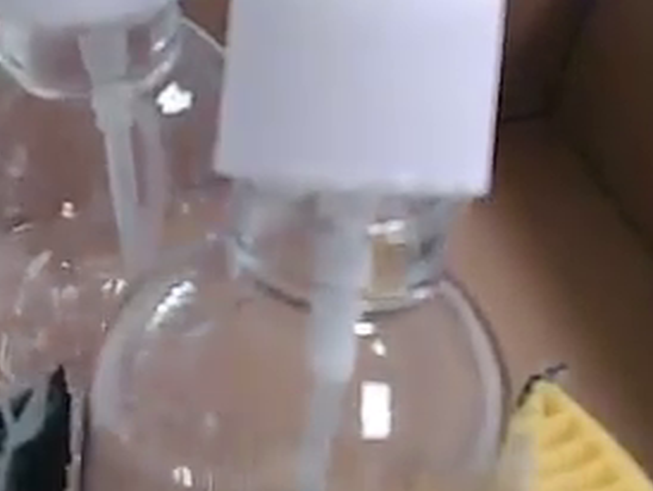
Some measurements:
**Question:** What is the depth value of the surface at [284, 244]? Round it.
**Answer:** The surface at [284, 244] sits about 10 cm away.

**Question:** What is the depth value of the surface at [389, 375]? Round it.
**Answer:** The surface at [389, 375] sits about 11 cm away.

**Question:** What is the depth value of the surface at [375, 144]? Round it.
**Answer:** The surface at [375, 144] sits about 9 cm away.

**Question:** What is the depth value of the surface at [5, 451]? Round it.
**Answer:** The surface at [5, 451] sits about 10 cm away.

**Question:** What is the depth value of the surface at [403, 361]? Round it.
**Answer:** The surface at [403, 361] sits about 11 cm away.

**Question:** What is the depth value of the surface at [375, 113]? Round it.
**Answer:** The surface at [375, 113] sits about 9 cm away.

